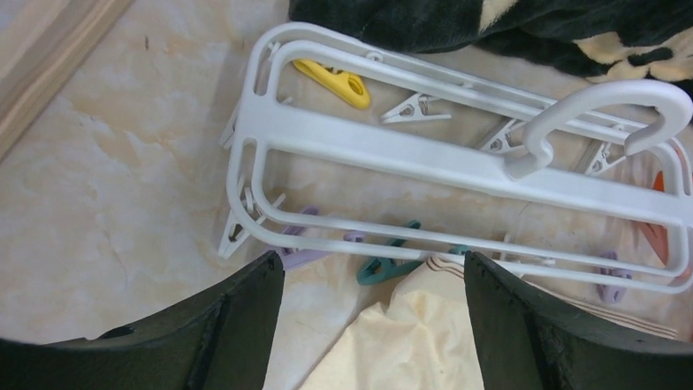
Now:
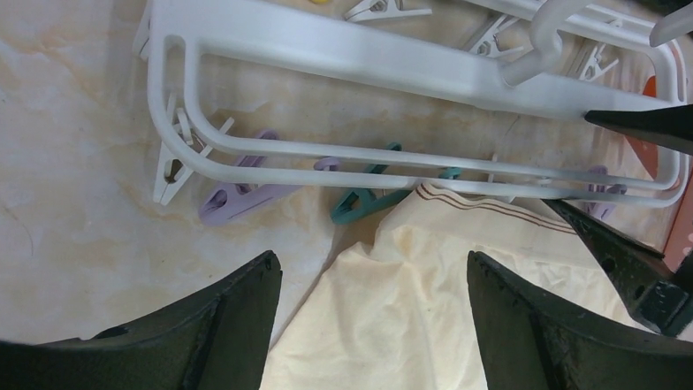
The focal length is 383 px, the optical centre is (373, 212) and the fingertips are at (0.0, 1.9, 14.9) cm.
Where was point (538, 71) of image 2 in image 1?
[534, 169]
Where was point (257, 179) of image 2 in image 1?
[298, 244]
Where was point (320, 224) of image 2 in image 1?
[347, 284]
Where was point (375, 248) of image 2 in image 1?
[390, 307]
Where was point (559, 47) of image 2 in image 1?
[547, 153]
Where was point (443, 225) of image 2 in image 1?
[453, 294]
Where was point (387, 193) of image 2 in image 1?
[405, 262]
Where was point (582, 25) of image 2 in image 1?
[583, 127]
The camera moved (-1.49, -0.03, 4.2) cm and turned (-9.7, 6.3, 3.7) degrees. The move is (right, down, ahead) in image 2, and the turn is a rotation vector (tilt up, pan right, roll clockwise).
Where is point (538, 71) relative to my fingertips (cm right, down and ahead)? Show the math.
Same point in image 1: (534, 169)
Lens distortion: small
Without the rotation = (534, 169) rotated by (9.7, -6.3, -3.7) degrees = (486, 95)
Disparity in x = 486 - 538 = -52 px
Pixels from centre = 486 - 373 = 113 px
Depth = (focal length * move right - pixels from centre * move ahead) / disparity = (383 * (-1.49) - 113 * 4.2) / (-52) = (-570.67 - 474.6) / (-52) = -1045.27 / (-52) = 20.1 cm
Right of the camera = (x - centre x) * depth / focal length = (538 - 373) * 20.1 / 383 = 8.7 cm
Down from the camera = (y - centre y) * depth / focal length = (71 - 212) * 20.1 / 383 = -7.4 cm
From the fingertips = (right, down, depth) - fingertips = (8.7, -7.4, 20.1) - (0.0, 1.9, 14.9) = (8.7, -9.3, 5.2) cm
Between the fingers? no
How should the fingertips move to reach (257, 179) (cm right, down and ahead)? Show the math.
Same point in image 1: (298, 244)
Lens distortion: small
Without the rotation = (298, 244) rotated by (9.7, -6.3, -3.7) degrees = (253, 185)
Disparity in y = 185 - 179 = 6 px, too small to triangulate
Depth: about 16.3 cm
Right of the camera = (x - centre x) * depth / focal length = (257 - 373) * 16.3 / 383 = -4.9 cm
Down from the camera = (y - centre y) * depth / focal length = (179 - 212) * 16.3 / 383 = -1.4 cm
From the fingertips = (right, down, depth) - fingertips = (-4.9, -1.4, 16.3) - (0.0, 1.9, 14.9) = (-4.9, -3.3, 1.4) cm
Between the fingers? no
